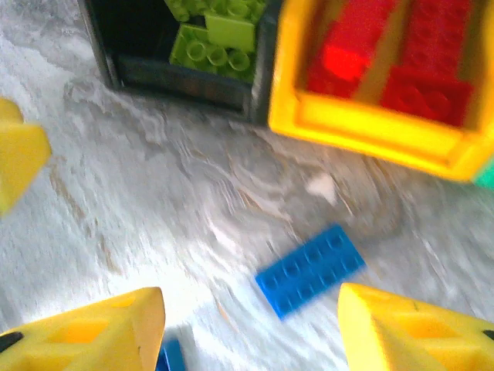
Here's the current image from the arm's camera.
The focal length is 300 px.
To put the blue lego @ (328, 258) dead centre, is aiming the camera a bit more to the right the correct fix? Answer in JSON.
=> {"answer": "yes"}
If this photo were printed on clear film and viewed from the front, would the lime green lego @ (193, 52) be on the right or left of the blue lego @ (328, 258)? Answer in JSON.
=> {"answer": "left"}
If the photo is rotated 90 degrees clockwise, which ends up farther left: the lime green lego @ (193, 52) or the blue lego @ (328, 258)? Answer in JSON.
=> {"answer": "the blue lego"}
